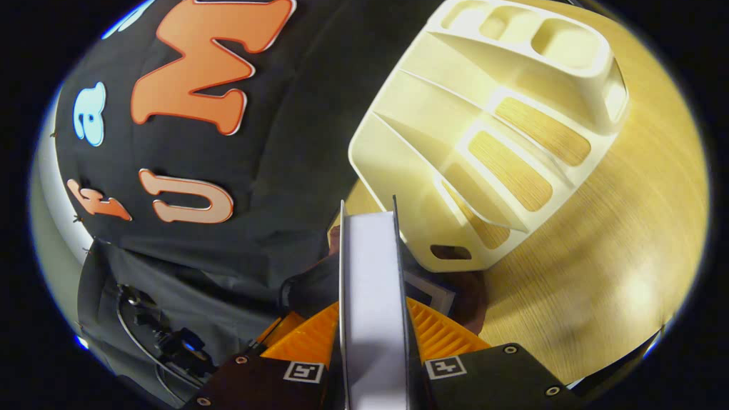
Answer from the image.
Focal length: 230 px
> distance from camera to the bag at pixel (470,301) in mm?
about 241 millimeters
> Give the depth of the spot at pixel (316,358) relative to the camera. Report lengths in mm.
about 77 millimeters
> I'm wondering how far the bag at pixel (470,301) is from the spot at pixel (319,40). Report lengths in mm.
about 545 millimeters
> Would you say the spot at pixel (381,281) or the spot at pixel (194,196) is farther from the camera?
the spot at pixel (194,196)
